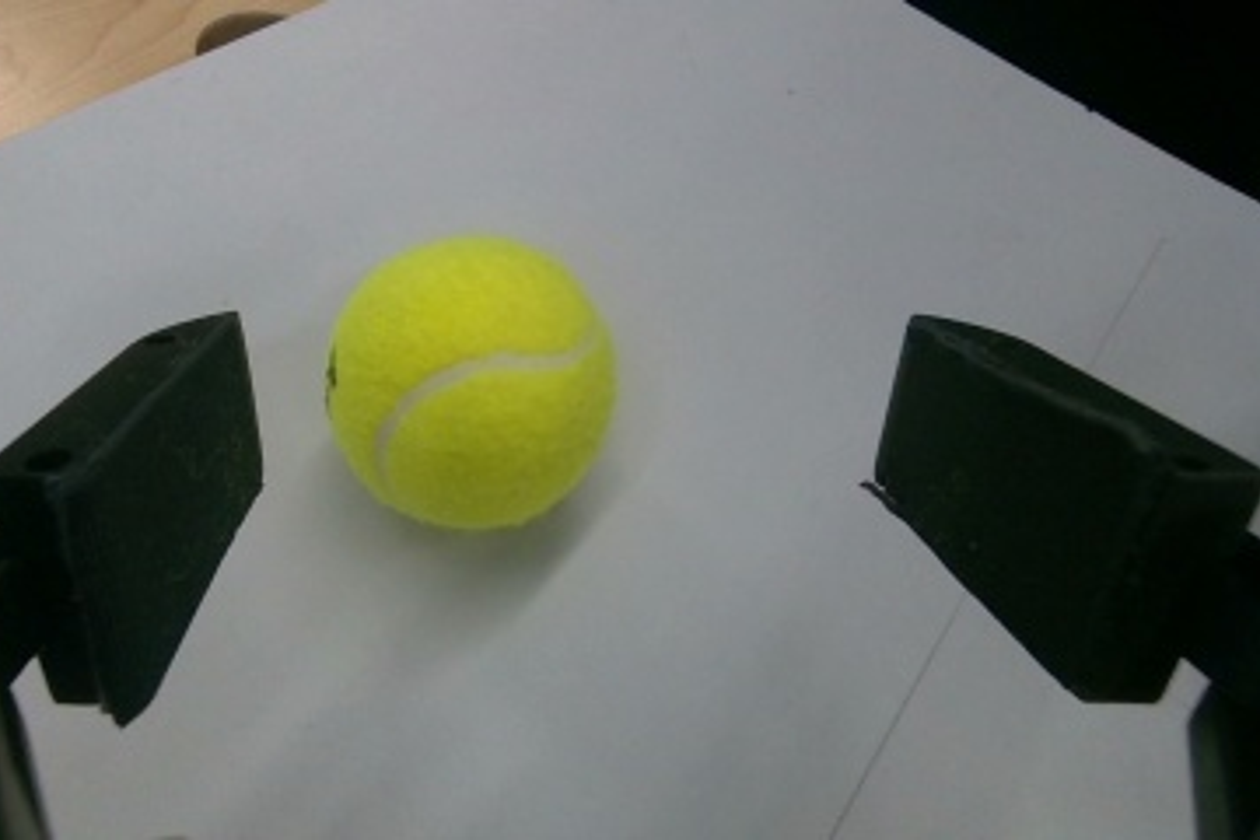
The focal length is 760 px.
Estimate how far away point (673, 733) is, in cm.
17.5
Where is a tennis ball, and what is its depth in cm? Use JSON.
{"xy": [474, 348], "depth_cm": 14.6}
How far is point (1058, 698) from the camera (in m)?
0.195
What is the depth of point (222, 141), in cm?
24.9
